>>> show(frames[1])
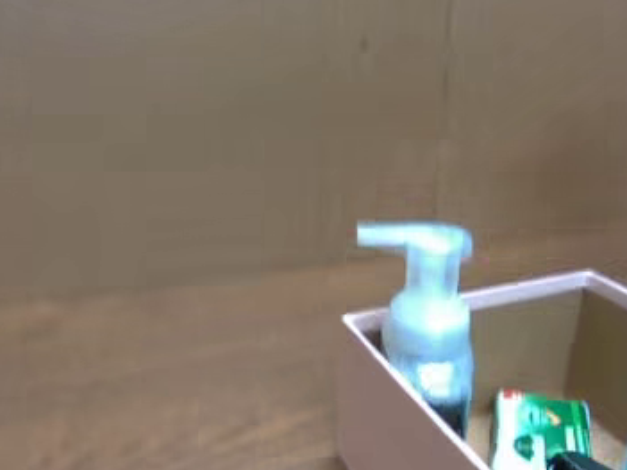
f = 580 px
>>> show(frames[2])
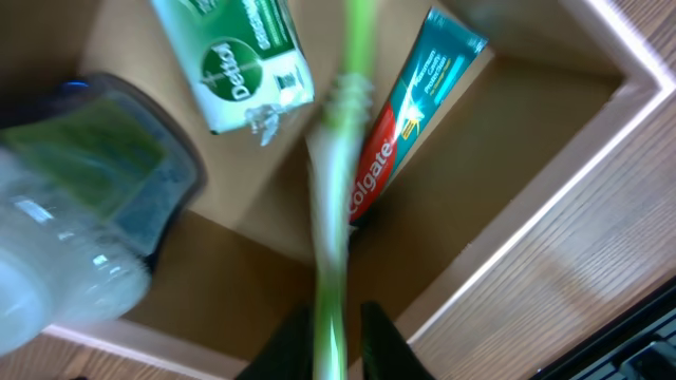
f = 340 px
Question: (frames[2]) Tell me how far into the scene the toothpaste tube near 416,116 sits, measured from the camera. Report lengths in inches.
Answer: 7.6 inches

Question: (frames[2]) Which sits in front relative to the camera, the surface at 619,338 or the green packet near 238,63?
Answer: the green packet near 238,63

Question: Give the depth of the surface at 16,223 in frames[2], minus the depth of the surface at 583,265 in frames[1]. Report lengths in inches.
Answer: -23.0 inches

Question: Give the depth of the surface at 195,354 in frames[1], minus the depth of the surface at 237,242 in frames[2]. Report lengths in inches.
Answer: 10.6 inches

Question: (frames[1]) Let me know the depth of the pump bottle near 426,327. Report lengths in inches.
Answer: 11.6 inches

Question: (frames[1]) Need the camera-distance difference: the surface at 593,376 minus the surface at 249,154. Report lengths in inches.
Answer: -7.5 inches

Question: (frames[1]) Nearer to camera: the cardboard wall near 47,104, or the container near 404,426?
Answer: the container

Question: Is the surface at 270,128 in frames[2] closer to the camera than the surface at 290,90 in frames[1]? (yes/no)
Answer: yes

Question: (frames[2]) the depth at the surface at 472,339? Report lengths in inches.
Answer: 12.1 inches

